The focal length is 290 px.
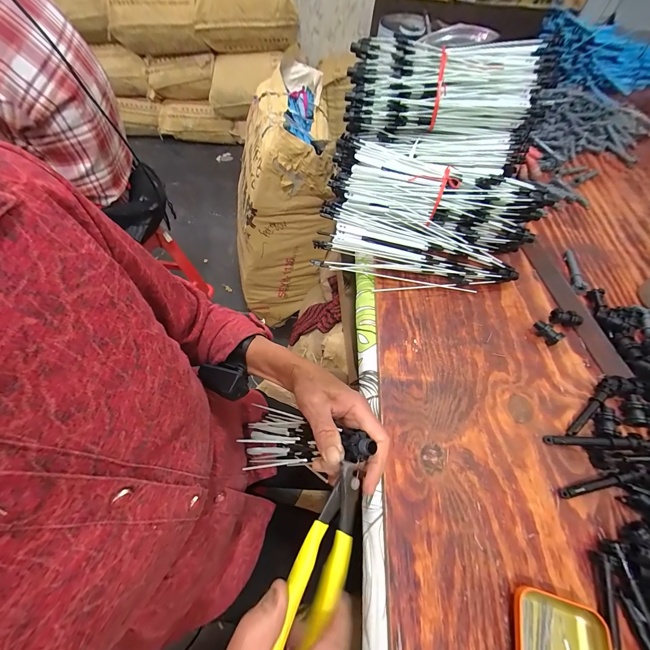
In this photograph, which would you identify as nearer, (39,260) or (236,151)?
(39,260)

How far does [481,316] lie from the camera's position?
441mm

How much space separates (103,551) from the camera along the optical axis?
17.5 centimetres

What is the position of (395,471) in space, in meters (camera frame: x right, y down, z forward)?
(0.081, 0.167, 0.326)

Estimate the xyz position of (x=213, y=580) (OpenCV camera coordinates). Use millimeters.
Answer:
(-165, 379, 425)

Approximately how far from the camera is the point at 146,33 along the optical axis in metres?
1.76

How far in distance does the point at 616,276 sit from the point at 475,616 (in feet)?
1.90

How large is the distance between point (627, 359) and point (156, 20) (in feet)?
8.82

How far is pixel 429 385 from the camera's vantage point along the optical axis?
38.2 cm

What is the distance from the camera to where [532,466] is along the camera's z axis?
33.9 cm

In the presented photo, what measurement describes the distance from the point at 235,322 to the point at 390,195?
0.31 m

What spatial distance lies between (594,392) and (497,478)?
19.1cm

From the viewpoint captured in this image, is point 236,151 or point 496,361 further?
point 236,151

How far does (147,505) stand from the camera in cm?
20.1

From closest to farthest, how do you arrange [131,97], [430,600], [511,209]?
[430,600]
[511,209]
[131,97]

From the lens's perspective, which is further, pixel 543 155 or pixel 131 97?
pixel 131 97

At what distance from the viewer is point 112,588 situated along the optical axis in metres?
0.18

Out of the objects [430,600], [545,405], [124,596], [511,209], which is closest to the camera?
[124,596]

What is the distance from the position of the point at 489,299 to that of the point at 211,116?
8.086 ft

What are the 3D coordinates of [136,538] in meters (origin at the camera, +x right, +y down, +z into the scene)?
(-0.129, 0.145, 0.196)

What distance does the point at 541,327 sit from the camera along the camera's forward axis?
42.0cm

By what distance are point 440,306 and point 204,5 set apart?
233.3 centimetres

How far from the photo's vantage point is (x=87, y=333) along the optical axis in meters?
0.18
